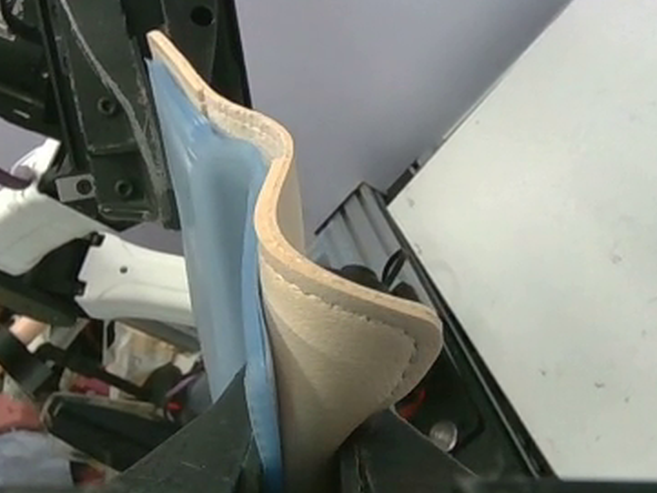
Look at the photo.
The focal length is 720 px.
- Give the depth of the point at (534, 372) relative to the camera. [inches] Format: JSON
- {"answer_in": 22.7}
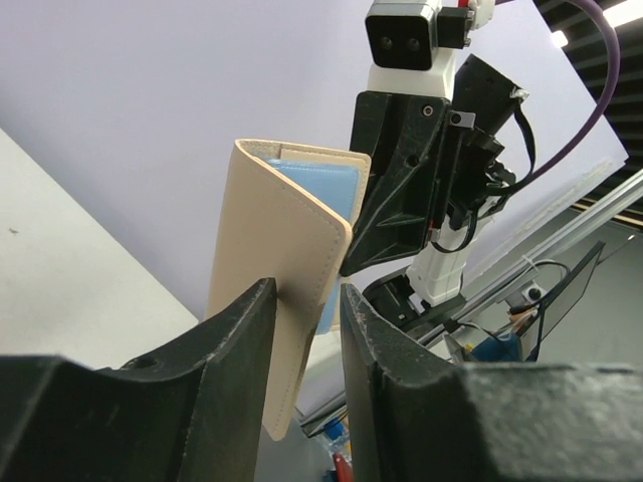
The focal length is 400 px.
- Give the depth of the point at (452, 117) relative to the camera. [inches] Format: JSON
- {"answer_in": 9.9}
